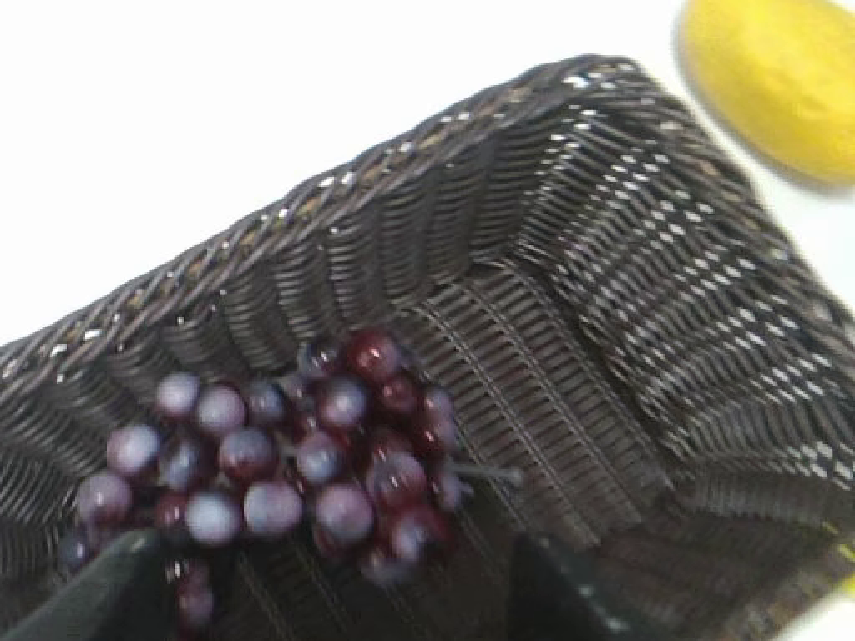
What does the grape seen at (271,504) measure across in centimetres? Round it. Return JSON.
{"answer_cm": 2}
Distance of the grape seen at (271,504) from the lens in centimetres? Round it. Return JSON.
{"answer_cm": 27}
